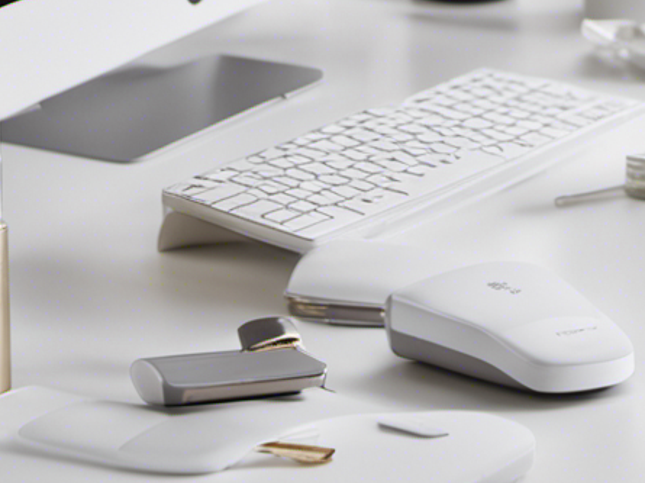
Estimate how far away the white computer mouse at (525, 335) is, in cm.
190.5
